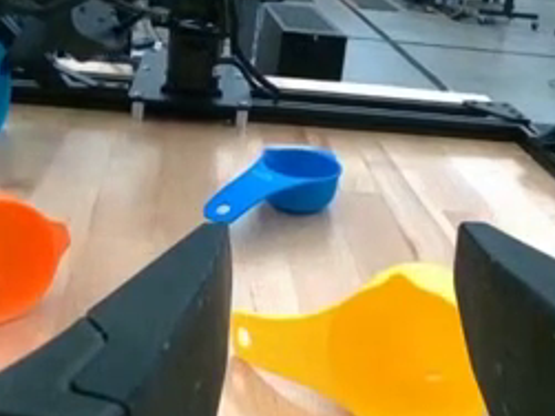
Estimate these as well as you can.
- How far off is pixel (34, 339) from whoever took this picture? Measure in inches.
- 15.8 in
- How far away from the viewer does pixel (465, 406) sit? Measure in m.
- 0.346 m
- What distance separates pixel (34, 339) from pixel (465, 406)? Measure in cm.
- 23.0 cm
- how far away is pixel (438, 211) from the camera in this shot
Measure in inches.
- 24.3 in
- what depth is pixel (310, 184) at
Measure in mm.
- 555 mm
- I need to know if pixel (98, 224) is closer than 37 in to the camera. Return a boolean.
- true
